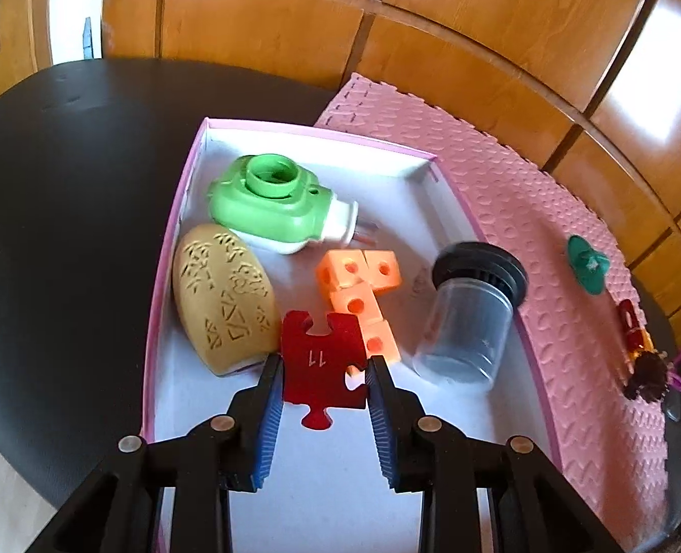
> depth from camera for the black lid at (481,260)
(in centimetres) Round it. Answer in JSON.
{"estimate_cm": 15}
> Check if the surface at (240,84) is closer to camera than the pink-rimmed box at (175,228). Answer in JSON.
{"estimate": false}
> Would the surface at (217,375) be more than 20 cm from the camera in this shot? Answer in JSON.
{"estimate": false}
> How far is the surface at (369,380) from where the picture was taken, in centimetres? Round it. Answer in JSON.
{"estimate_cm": 11}
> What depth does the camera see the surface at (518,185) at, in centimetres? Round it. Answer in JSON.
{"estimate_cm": 36}
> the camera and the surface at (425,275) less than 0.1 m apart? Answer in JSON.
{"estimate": false}
